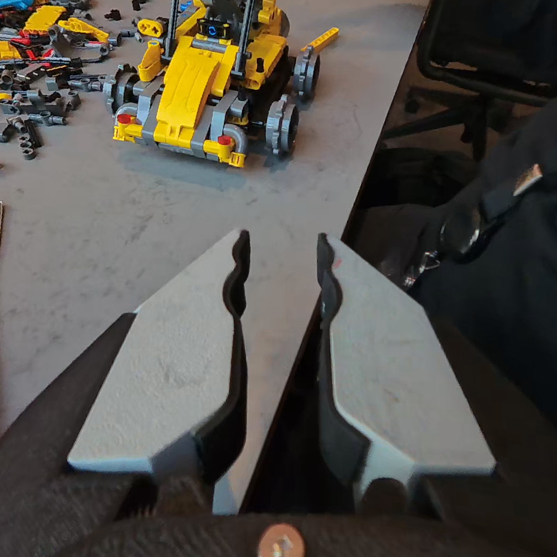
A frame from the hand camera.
Could you figure out which of the grey table seen at (120, 209) and the spot at (341, 136) is farther away?
(A) the spot at (341, 136) (B) the grey table seen at (120, 209)
A
Camera-to-spot at (160, 267) range?
(A) 214 millimeters (B) 106 millimeters (C) 430 millimeters (D) 53 millimeters
A
Is the spot at (254, 175) in front of the spot at (116, 416), as seen from the camera?
(A) No (B) Yes
A
Less than 100 millimeters between the lens and the spot at (194, 401)?
(A) No (B) Yes
B
Give an estimate of the distance between the spot at (194, 401) and the grey table seen at (120, 209).
(A) 361 millimeters (B) 193 millimeters
B
